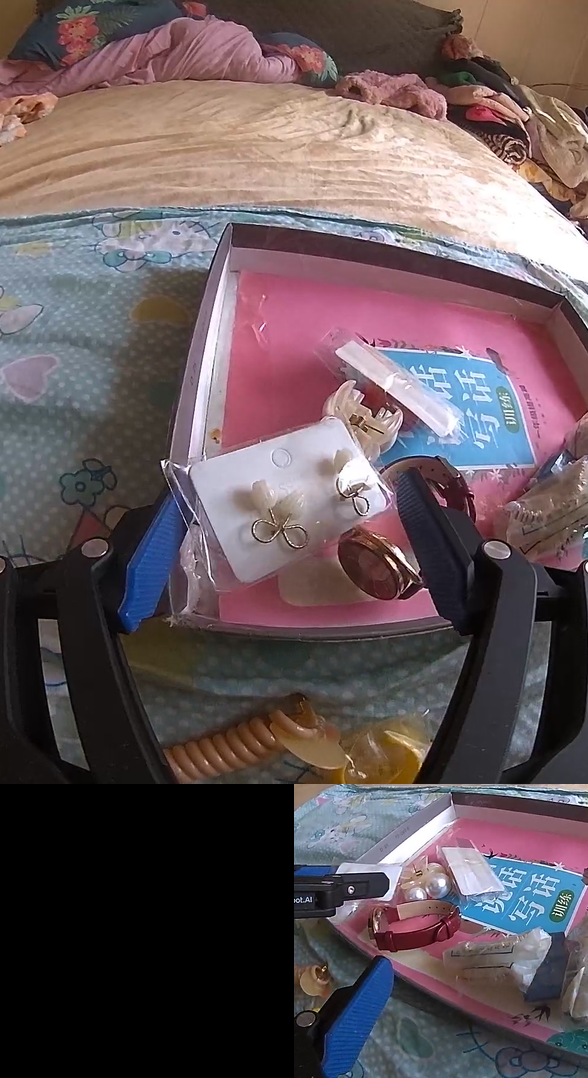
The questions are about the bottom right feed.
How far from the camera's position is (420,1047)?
173mm

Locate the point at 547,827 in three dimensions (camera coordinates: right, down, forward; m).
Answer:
(0.114, -0.112, 0.276)

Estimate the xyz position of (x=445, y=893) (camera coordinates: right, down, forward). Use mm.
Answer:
(4, -33, 245)

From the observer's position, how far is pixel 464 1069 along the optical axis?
0.158m

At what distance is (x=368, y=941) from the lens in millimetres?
245

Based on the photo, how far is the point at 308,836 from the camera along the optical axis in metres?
0.456

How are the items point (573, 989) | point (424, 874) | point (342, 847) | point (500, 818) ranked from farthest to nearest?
point (342, 847)
point (500, 818)
point (424, 874)
point (573, 989)

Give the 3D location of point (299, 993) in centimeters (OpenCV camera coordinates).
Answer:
(-13.4, 6.2, 23.7)

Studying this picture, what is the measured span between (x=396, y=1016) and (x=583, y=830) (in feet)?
0.814

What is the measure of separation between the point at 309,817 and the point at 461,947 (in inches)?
20.71

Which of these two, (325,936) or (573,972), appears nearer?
(573,972)

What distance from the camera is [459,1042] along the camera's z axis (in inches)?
6.58

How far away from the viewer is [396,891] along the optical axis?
24.9 centimetres

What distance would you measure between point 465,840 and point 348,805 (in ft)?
1.088

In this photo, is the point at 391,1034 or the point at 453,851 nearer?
the point at 391,1034

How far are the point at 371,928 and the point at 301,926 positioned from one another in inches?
4.13

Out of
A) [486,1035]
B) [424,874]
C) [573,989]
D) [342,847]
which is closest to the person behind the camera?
[573,989]

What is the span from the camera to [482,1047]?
0.534ft

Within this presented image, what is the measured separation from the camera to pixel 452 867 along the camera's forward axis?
0.245 m

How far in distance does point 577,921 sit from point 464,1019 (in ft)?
0.363

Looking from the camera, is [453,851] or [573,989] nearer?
[573,989]

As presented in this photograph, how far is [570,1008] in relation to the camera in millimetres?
118

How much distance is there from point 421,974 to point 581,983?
0.118m
